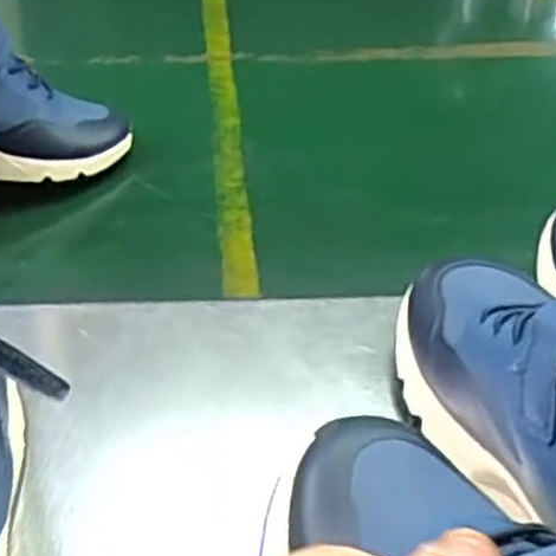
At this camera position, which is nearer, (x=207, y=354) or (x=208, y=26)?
(x=207, y=354)

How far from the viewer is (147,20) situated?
1.191 meters

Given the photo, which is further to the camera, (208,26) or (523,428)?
(208,26)

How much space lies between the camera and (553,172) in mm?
787

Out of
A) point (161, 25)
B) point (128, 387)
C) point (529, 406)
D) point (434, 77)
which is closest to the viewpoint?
point (529, 406)

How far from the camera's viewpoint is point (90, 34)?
120.1 cm

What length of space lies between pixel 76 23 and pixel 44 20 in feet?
0.144

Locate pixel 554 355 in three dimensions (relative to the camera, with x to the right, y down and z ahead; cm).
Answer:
(8.2, 2.3, 27.6)

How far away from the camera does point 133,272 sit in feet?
1.640

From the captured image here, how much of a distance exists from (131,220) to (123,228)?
0.44 inches

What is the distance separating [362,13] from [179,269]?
81.7 centimetres

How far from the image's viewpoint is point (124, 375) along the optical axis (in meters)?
0.392

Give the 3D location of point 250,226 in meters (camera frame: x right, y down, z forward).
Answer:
(-0.018, -0.032, 0.549)

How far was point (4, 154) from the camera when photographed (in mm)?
534

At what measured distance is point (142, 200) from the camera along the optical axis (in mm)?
555

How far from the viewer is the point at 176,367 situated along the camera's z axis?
1.319 ft

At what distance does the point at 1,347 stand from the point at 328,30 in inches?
42.00

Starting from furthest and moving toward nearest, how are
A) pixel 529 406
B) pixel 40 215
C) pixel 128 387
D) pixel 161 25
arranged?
pixel 161 25
pixel 40 215
pixel 128 387
pixel 529 406

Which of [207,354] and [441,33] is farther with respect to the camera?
[441,33]

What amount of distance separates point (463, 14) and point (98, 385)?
982 millimetres

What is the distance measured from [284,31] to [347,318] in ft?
2.949

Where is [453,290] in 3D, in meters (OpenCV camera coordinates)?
(0.071, 0.005, 0.368)

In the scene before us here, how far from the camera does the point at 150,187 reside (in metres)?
0.572
